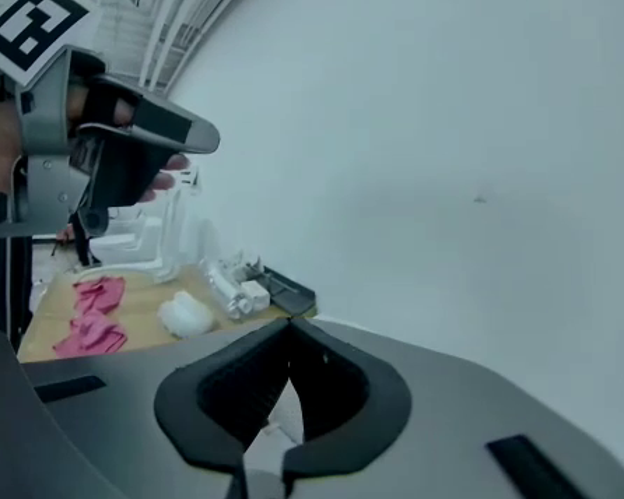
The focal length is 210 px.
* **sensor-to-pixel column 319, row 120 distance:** 593mm
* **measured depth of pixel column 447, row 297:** 428mm
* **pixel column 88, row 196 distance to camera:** 110mm
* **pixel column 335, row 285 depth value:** 630mm
